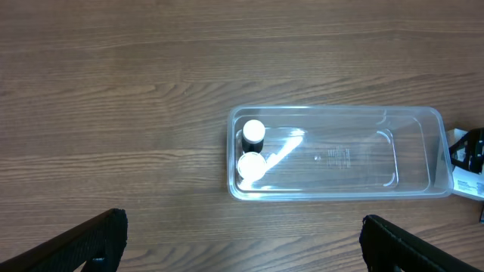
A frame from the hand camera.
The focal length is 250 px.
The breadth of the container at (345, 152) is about 13.7 cm.
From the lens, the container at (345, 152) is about 44.5 cm away.
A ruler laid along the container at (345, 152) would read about 32.2 cm.
